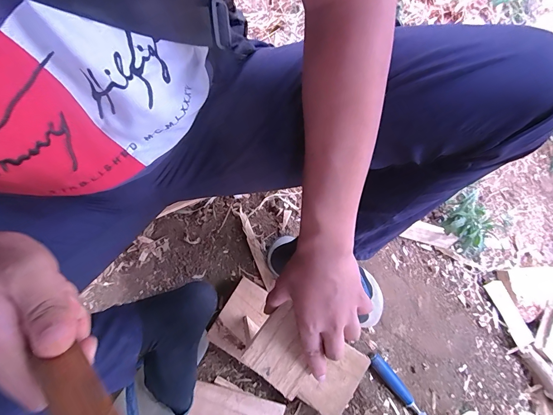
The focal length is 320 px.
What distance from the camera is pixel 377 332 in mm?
629

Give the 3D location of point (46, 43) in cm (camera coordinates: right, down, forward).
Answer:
(-14.8, -10.6, 20.3)

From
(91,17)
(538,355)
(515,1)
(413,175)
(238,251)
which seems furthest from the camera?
(515,1)

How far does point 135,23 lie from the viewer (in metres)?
0.225

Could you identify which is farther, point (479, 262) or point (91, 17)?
point (479, 262)

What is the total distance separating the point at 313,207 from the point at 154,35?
0.620 ft

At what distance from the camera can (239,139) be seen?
32.1 centimetres

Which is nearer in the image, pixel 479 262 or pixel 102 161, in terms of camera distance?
pixel 102 161

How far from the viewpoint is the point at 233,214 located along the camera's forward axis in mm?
622

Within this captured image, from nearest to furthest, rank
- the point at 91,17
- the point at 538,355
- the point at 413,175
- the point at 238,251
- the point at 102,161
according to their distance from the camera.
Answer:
the point at 91,17, the point at 102,161, the point at 413,175, the point at 238,251, the point at 538,355

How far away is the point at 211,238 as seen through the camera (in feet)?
2.010

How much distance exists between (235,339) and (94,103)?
1.406 ft

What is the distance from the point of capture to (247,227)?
0.612 metres

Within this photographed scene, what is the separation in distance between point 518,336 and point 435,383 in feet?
0.777

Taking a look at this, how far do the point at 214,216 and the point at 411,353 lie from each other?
1.577 ft

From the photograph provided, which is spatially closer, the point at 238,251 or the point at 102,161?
the point at 102,161

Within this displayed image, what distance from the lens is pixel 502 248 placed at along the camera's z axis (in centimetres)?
77.8

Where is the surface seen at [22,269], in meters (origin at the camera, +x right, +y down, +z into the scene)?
(-0.145, 0.035, 0.180)

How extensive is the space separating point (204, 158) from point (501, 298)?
2.475 feet

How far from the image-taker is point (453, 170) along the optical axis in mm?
318

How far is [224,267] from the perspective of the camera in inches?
23.62

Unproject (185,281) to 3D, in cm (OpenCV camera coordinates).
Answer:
(-17.1, 13.9, 59.1)

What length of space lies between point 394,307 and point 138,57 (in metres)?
0.624
